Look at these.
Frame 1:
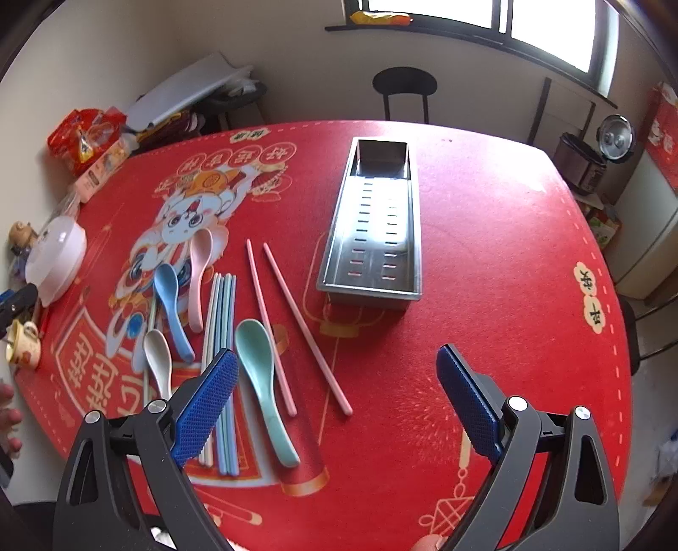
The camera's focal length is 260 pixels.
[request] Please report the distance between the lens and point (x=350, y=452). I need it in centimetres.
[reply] 19.5 cm
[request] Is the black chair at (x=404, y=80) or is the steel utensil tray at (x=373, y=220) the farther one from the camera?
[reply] the black chair
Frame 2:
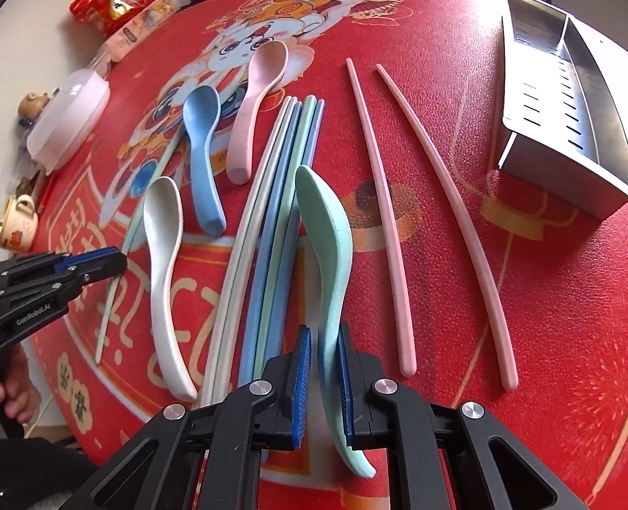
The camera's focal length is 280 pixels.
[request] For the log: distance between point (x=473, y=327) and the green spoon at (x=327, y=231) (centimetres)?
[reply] 7.9 cm
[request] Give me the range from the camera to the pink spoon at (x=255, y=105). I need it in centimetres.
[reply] 16.7 cm
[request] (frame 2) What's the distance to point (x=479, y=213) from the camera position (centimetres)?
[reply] 12.3 cm
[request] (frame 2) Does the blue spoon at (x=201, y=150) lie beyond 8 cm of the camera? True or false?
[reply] true
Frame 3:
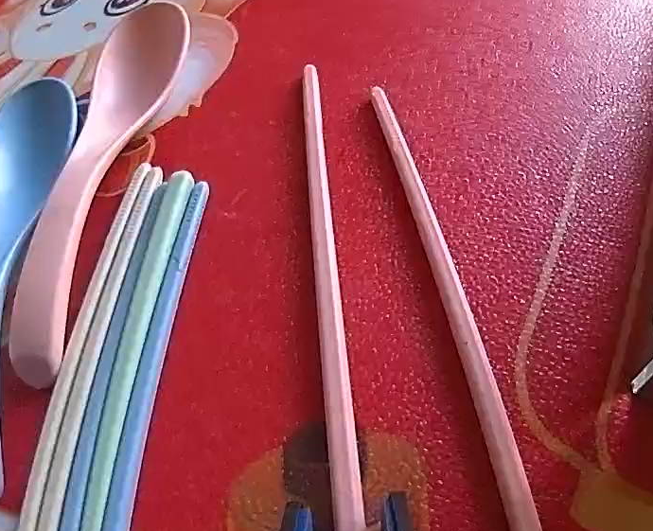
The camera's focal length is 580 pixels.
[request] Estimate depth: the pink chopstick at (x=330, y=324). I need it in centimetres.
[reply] 14.2 cm
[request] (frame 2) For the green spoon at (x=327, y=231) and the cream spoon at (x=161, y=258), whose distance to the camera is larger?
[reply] the cream spoon
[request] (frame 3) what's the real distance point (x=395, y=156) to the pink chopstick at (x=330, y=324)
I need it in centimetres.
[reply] 5.6 cm
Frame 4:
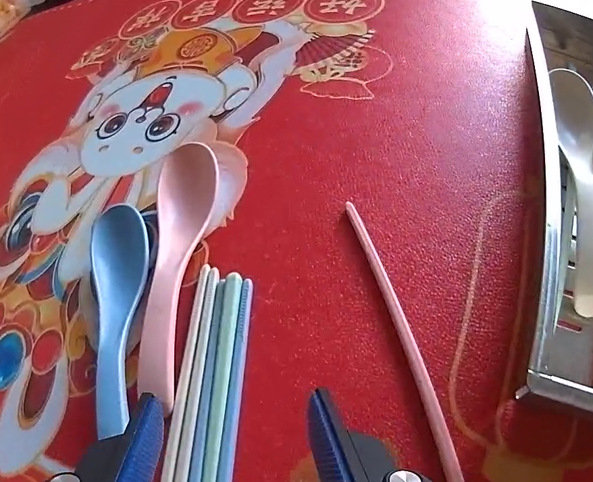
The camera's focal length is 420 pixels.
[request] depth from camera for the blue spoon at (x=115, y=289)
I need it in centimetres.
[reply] 19.7 cm
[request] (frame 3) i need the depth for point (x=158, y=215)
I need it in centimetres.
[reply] 16.5 cm
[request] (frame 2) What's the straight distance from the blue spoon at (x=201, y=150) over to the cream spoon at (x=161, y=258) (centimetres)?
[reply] 7.6 cm
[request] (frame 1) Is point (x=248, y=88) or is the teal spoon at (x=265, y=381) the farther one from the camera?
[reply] point (x=248, y=88)
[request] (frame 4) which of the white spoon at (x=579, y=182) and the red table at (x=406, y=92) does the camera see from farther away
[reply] the red table
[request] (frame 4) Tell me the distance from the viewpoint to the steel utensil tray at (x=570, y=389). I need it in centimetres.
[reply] 11.0 cm
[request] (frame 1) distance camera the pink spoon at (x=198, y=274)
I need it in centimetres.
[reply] 29.2 cm
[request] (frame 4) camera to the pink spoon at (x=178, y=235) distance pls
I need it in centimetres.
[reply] 20.8 cm
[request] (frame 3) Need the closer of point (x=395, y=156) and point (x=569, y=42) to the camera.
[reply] point (x=395, y=156)
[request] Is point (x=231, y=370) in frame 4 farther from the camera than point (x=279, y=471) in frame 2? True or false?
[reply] true
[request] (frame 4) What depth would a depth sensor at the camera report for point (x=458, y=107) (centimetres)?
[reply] 23.9 cm
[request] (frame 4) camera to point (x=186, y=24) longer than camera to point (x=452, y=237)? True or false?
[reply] true
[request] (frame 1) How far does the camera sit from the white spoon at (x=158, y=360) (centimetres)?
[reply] 24.2 cm
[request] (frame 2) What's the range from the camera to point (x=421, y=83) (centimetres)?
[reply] 16.0 cm
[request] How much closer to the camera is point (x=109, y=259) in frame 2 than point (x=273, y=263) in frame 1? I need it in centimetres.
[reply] 13.9 cm
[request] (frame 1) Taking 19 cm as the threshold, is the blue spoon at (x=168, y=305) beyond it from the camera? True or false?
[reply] true
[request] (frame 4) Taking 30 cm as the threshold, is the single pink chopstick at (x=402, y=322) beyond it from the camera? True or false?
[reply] false
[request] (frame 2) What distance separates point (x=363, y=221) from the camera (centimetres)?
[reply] 14.0 cm
